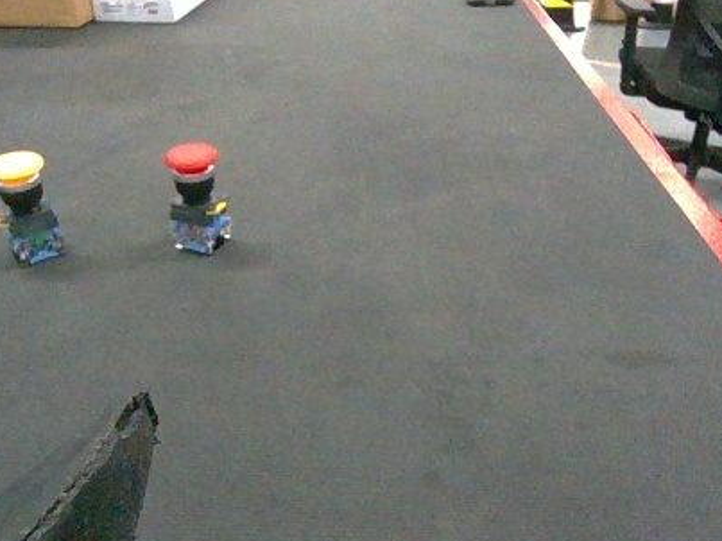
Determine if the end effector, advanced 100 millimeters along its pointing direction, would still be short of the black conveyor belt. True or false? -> True.
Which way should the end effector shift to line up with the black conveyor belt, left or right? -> Right.
